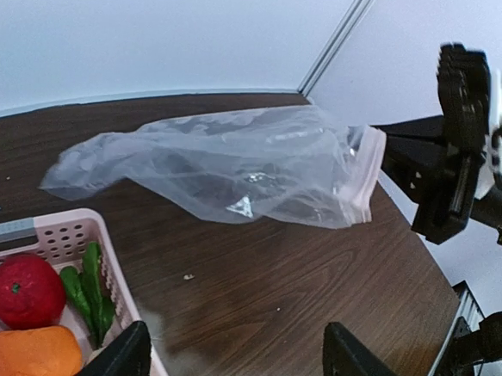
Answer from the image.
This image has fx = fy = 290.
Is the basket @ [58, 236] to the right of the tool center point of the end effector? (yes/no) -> No.
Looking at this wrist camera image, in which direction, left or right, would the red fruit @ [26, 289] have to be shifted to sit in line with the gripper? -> Right.
